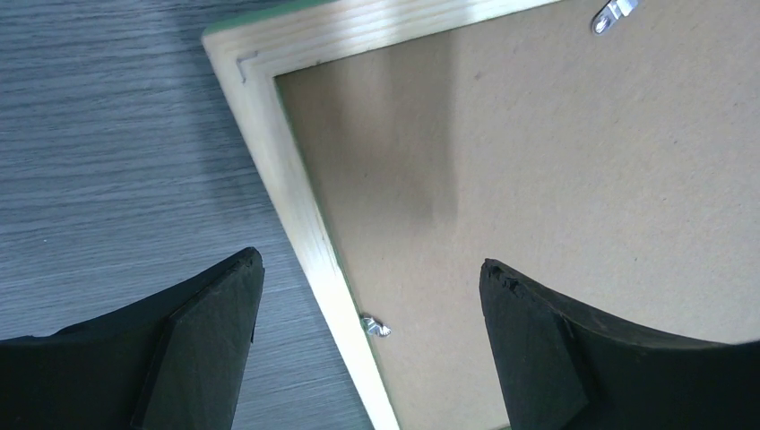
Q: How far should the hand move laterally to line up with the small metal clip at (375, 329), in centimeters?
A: Right 0.1 cm.
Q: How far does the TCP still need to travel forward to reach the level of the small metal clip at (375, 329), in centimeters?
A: About 0.8 cm.
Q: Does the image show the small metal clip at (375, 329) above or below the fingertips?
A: Below.
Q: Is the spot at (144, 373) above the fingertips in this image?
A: No.
